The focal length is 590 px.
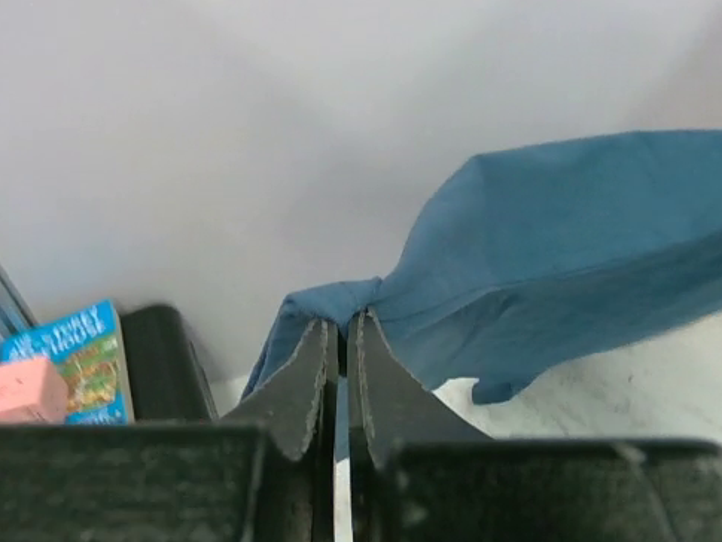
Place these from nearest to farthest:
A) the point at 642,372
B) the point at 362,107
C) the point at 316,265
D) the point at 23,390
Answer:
the point at 23,390 → the point at 362,107 → the point at 316,265 → the point at 642,372

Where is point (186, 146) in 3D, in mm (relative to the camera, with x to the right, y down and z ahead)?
(-185, -132, 612)

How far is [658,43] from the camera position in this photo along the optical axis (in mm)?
676

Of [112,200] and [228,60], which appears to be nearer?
[228,60]

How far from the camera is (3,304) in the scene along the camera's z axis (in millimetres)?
658

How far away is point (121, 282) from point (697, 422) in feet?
2.448

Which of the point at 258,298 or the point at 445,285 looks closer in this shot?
the point at 445,285

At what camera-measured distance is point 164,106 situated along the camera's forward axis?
57.7cm

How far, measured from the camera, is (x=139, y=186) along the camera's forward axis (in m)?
0.628

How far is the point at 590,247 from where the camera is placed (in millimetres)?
158

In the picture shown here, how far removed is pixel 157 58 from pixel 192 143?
0.315 ft

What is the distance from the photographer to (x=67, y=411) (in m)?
0.589

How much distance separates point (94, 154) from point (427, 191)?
38.6 centimetres

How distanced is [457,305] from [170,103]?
1.663ft

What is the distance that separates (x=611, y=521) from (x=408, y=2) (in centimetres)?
61.2

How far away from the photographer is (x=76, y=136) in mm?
573

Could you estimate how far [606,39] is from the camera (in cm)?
65.4

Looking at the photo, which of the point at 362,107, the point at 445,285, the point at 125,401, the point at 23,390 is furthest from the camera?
the point at 362,107

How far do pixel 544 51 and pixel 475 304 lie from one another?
1.895 feet

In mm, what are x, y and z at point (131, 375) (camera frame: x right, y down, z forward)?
(-256, 117, 650)

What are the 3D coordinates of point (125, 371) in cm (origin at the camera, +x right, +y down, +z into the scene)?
(-25.8, 11.0, 63.7)

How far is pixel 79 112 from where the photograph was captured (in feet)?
1.833

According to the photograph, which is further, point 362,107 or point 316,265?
point 316,265
